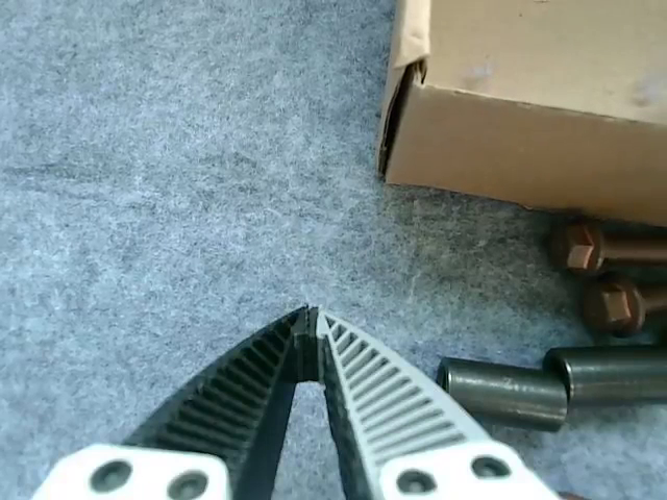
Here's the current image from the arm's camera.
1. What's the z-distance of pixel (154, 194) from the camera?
16.1 centimetres
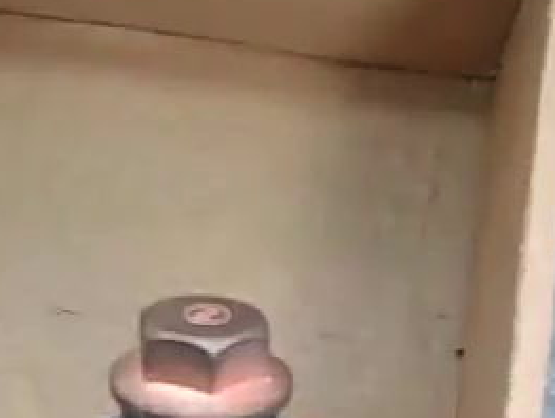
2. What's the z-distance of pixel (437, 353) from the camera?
20.4 centimetres
